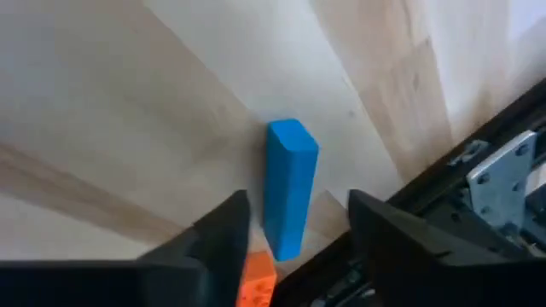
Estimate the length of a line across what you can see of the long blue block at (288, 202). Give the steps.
True size ≈ 7.3 cm
Edge pixels: (284, 261), (294, 119)
Size in pixels = √((294 − 284)² + (261 − 119)²) = 142 px
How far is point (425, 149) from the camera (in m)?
0.191
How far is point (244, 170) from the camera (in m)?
0.143
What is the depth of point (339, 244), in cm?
21.5
